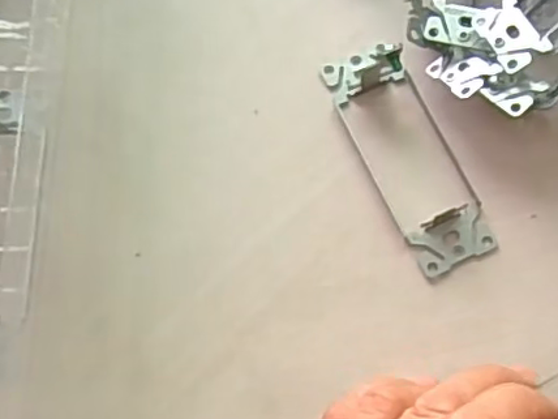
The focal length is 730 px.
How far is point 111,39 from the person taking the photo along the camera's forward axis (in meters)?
0.328

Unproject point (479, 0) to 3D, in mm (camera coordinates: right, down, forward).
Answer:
(91, -96, 325)

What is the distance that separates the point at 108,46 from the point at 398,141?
0.420ft

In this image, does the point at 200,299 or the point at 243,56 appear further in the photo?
the point at 243,56

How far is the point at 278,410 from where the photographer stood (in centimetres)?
28.1

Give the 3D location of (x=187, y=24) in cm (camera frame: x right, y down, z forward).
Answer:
(-3.9, -8.1, 33.4)

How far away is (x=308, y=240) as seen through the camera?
0.301 metres

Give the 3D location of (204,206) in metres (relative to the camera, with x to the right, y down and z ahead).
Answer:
(-0.029, -0.001, 0.310)

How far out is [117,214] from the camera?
0.308 metres

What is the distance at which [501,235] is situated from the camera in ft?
0.955

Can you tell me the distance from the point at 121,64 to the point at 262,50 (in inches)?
2.31

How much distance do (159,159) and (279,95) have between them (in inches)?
2.23

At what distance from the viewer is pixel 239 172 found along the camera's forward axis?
0.313 metres

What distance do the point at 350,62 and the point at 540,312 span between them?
13.5 centimetres

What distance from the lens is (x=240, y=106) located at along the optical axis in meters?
0.321

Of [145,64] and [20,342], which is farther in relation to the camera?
[145,64]

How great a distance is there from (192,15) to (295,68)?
52 mm

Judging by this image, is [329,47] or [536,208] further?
[329,47]

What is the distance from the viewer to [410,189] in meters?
0.300

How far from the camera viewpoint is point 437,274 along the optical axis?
0.948 feet

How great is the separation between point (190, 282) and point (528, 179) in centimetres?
14.4
